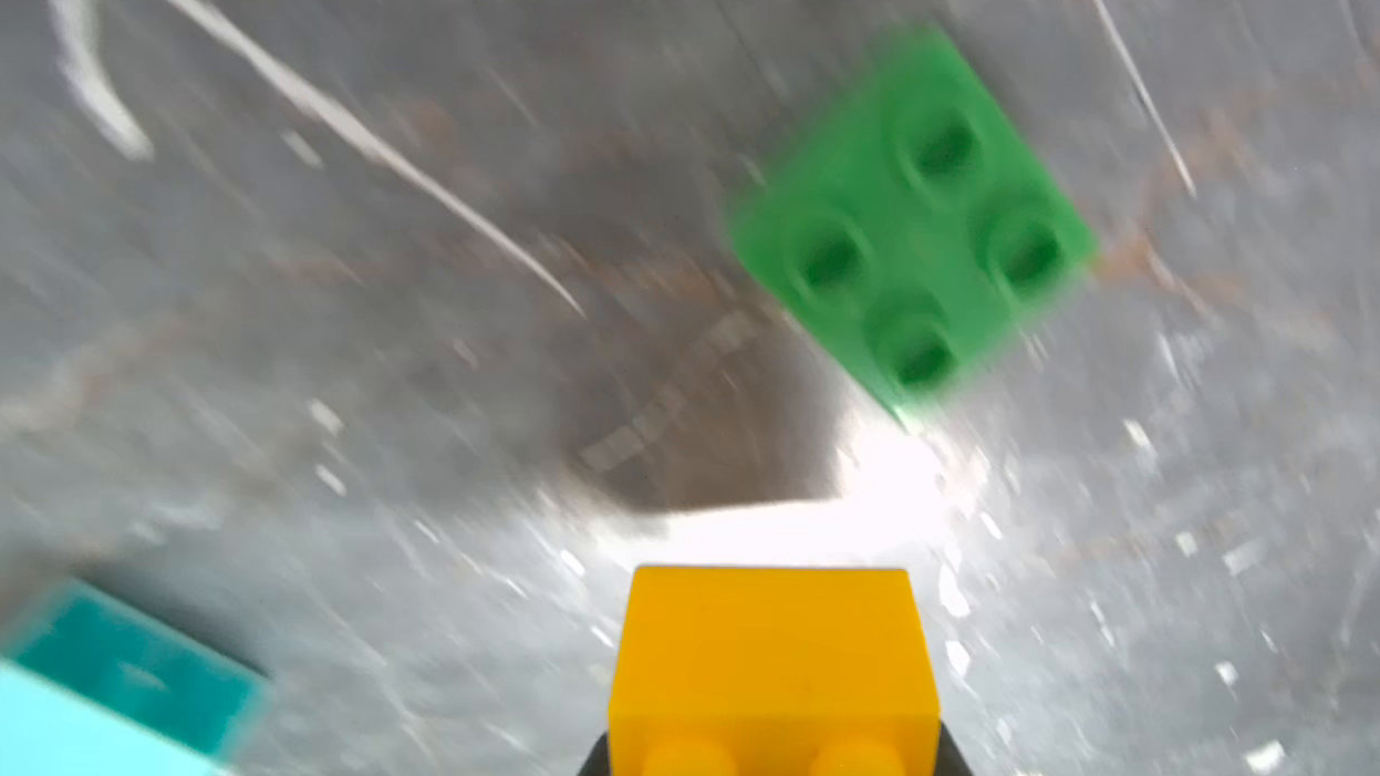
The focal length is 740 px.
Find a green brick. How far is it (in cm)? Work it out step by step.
Pixel: (910, 220)
Opposite edges: (806, 331), (1014, 126)
Span in pixels = sqrt((1014 - 806)^2 + (331 - 126)^2) = 292 px
Physical span: about 3.1 cm
Depth = focal length * physical span / span in pixels = 740 * 3.1 / 292 = 7.9 cm
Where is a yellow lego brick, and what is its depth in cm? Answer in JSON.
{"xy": [775, 695], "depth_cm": 6.9}
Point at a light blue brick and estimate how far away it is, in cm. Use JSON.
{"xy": [56, 754], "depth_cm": 10.4}
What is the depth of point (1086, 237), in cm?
8.6
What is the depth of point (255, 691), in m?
0.119
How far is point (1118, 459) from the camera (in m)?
0.122
